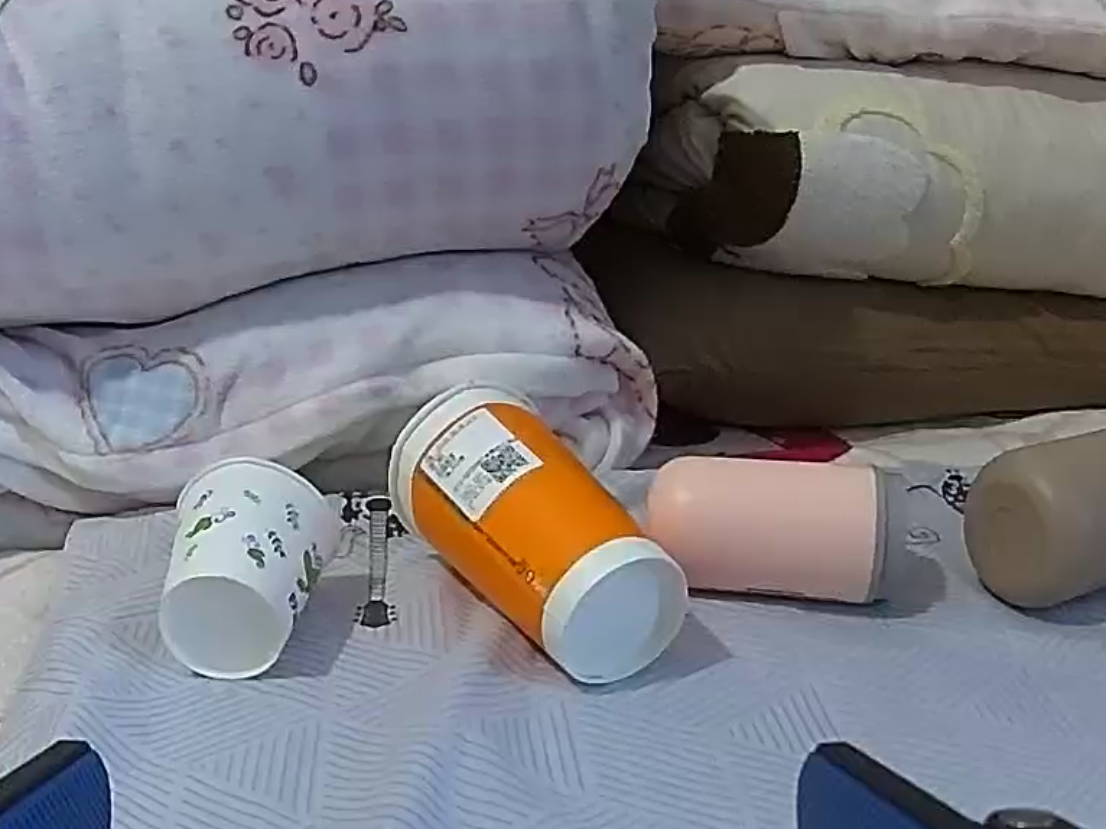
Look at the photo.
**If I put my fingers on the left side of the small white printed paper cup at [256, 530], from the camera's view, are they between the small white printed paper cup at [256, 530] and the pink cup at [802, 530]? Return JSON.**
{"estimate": "no"}

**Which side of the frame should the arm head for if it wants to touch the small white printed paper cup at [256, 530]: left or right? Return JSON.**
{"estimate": "left"}

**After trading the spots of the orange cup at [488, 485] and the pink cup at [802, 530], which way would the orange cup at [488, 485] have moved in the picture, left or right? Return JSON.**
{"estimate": "right"}

